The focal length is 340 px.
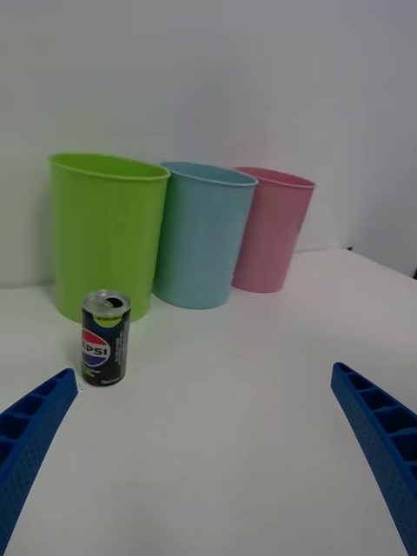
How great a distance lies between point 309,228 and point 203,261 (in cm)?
47.2

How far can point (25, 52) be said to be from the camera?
1.444ft

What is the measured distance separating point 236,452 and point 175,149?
494 mm

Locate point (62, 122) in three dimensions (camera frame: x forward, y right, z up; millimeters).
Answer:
(496, -212, 231)

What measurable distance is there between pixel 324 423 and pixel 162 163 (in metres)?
0.472

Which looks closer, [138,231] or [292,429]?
[292,429]

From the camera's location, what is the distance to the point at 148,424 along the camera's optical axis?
0.359m

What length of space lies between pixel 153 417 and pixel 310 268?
62.7 centimetres

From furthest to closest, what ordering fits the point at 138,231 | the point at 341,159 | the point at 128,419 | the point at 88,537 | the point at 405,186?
the point at 405,186 > the point at 341,159 > the point at 138,231 > the point at 128,419 > the point at 88,537

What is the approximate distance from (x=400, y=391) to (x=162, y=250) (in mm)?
412

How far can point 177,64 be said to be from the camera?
21.59 inches

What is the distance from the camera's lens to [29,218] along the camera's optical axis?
52.6 centimetres

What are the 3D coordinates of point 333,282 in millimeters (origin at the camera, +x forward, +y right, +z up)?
(820, 303, -7)

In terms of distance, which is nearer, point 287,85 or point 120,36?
point 120,36

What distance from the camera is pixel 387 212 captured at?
1.084 meters

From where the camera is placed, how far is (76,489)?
285 mm

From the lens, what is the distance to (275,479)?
32.2 cm

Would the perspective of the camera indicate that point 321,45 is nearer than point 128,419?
No

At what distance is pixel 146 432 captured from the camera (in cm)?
34.9

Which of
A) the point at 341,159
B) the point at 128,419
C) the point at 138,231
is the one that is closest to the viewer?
the point at 128,419

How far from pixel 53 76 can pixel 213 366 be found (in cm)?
45.6

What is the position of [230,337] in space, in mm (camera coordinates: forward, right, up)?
(534, 37, -90)

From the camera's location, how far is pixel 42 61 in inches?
17.82
